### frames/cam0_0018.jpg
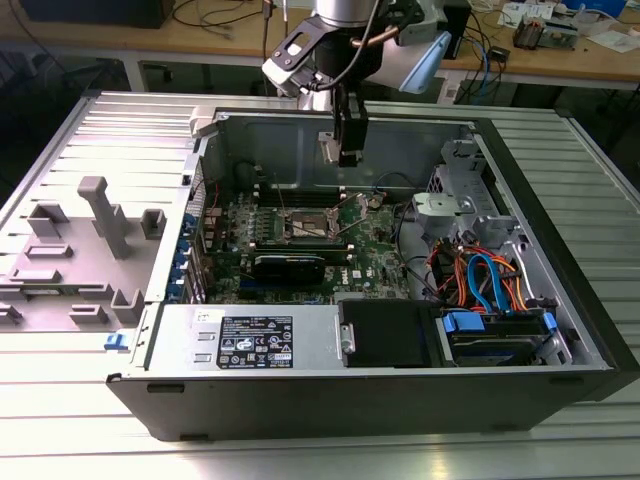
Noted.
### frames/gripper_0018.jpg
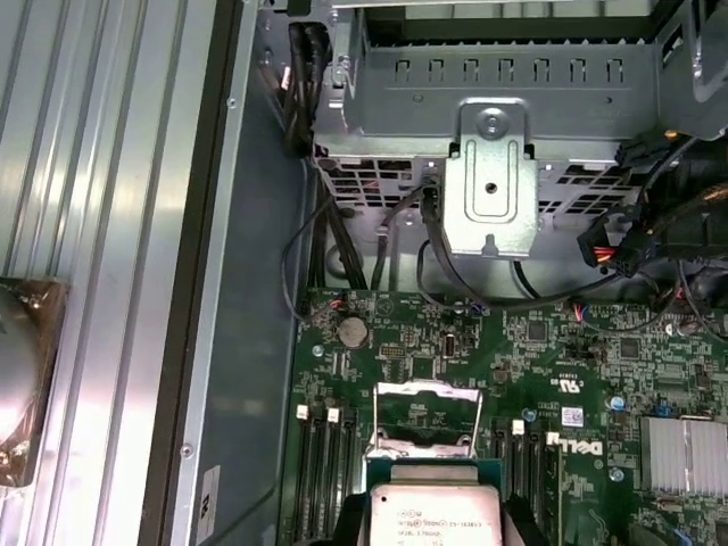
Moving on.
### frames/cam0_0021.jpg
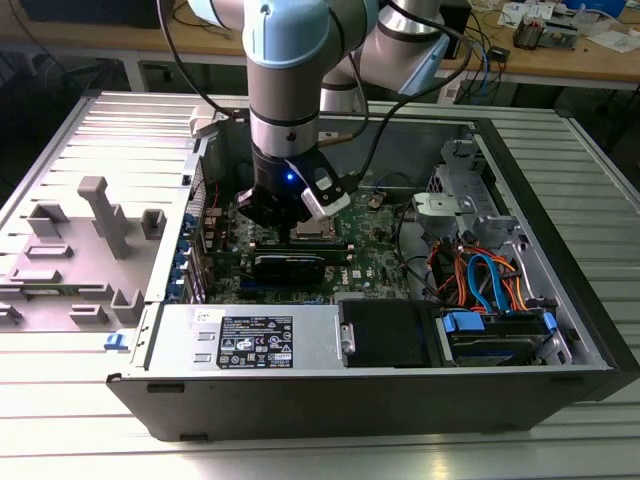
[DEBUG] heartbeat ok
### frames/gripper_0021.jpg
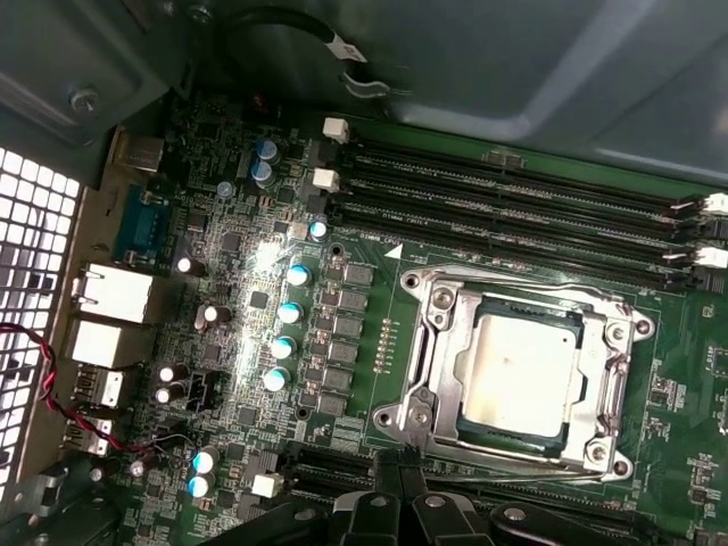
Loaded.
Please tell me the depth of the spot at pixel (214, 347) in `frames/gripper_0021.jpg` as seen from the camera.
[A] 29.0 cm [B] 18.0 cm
B
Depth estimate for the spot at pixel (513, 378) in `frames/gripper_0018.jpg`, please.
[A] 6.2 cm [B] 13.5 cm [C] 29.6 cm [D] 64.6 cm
C
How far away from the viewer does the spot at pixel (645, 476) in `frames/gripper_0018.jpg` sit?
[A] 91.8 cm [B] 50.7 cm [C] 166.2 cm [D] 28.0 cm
D
